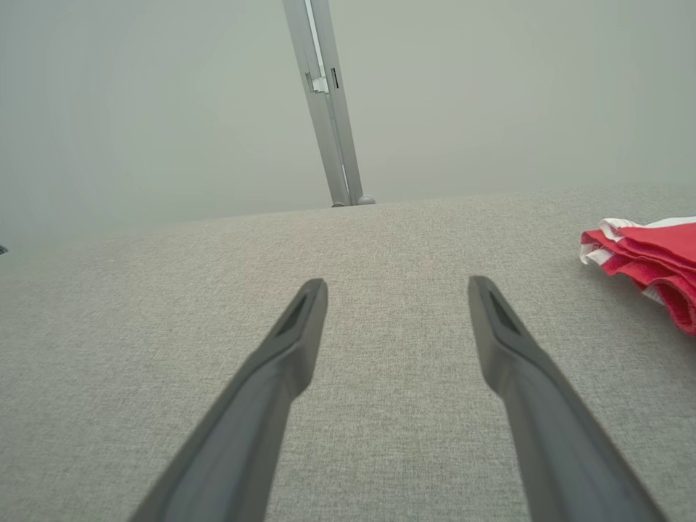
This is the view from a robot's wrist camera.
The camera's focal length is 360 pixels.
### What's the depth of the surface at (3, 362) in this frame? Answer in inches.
Somewhere near 12.6 in.

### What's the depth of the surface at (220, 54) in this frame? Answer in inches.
Somewhere near 27.1 in.

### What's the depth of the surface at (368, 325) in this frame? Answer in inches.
Somewhere near 10.2 in.

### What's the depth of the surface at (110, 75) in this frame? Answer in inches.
Somewhere near 29.4 in.

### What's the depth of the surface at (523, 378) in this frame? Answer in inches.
Somewhere near 2.8 in.

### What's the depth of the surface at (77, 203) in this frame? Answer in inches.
Somewhere near 36.7 in.

